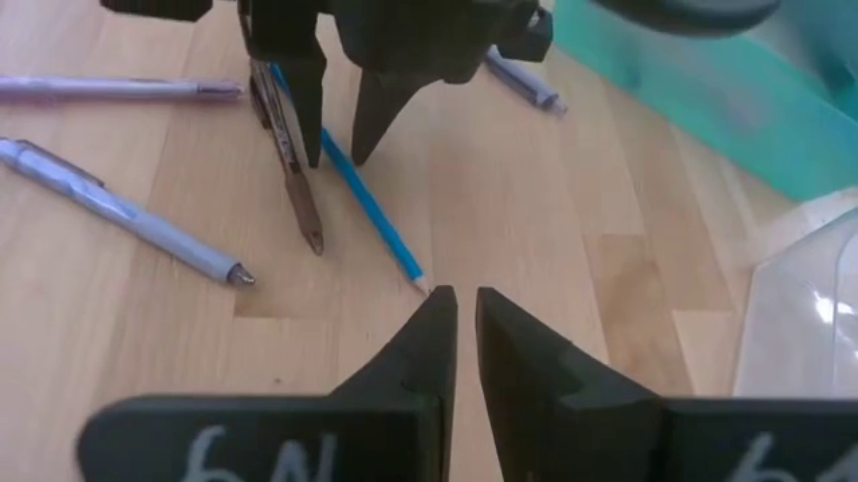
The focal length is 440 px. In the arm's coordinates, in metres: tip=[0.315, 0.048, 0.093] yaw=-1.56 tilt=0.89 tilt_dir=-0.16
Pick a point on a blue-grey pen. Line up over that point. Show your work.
Blue-grey pen: pixel (34, 162)
Spot straight below the gripper: (405, 391)
Error right in the picture: about -0.177 m
Error up in the picture: about 0.090 m
Picture right, in the arm's axes = (cos(yaw), sin(yaw)) = (cos(-1.56), sin(-1.56)) = (0.011, -1.000)
Picture up, in the arm's axes = (-sin(yaw), cos(yaw)) = (1.000, 0.011)
Move = error right * picture right + error up * picture up = -0.177 * (0.011, -1.000) + 0.090 * (1.000, 0.011) = (0.088, 0.178) m
Goal = tip + move = (0.315, 0.048) + (0.088, 0.178) = (0.403, 0.226) m
Length of the move = sqrt(0.088^2 + 0.178^2) = 0.199 m
Lined up already (within 0.02 m)? 0.199 >= 0.02, so no
